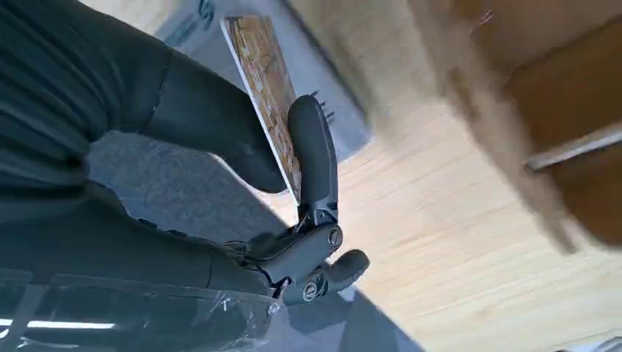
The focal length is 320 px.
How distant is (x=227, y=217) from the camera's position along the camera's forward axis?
151.9 centimetres

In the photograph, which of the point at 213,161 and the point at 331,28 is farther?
the point at 213,161

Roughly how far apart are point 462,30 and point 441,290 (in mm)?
310

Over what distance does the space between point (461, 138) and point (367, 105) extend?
0.241 ft

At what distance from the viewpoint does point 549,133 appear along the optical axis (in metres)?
0.097

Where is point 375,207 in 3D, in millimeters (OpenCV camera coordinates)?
(54, 24, 266)

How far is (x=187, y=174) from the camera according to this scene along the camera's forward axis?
4.518 feet

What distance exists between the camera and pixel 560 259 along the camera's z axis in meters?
0.303

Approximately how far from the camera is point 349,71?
199mm

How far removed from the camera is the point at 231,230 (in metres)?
1.568

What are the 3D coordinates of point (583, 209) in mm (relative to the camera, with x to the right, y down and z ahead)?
(90, 10, 104)

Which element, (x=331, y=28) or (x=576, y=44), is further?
(x=331, y=28)

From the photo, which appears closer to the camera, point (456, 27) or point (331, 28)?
point (456, 27)

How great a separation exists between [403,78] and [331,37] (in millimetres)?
53

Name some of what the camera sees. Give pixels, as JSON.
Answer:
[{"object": "pale sensor", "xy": [192, 24]}, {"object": "card", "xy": [266, 82]}]

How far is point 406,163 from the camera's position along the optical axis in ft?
0.784

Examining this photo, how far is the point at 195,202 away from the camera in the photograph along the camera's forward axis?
1.483 metres

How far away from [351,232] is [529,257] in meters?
0.176
